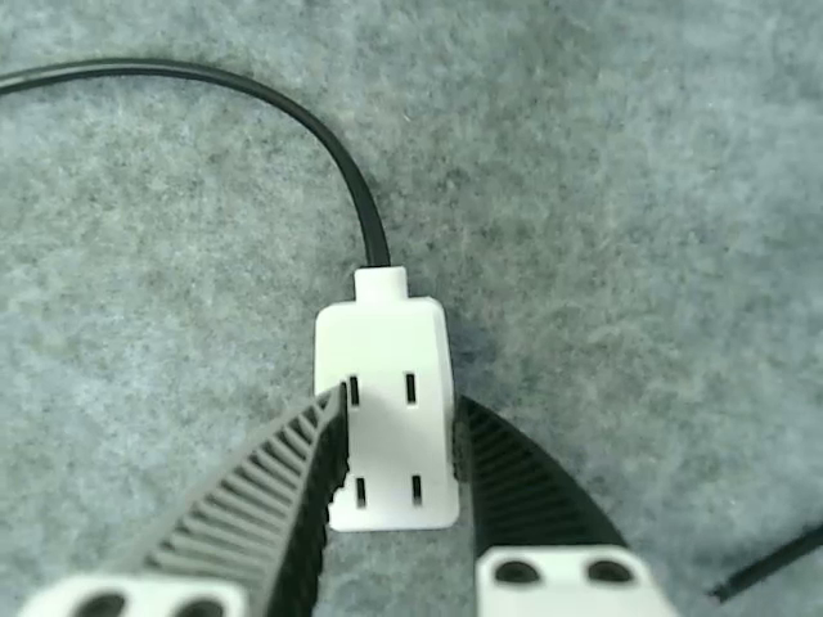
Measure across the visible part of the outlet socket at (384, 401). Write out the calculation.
True size ≈ 5.5 cm
Endpoints: (375, 269), (394, 529)
Size in pixels = √((394 − 375)² + (529 − 269)²) = 261 px
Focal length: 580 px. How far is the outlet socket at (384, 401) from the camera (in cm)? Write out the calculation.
Distance = focal length × true size / size in pixels = 580 × 5.5 / 261 = 12.2 cm
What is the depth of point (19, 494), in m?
0.134
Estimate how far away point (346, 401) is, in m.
0.121
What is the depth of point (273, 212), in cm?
13.5
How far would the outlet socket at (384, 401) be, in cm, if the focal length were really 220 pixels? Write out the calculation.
Distance = focal length × true size / size in pixels = 220 × 5.5 / 261 = 4.6 cm
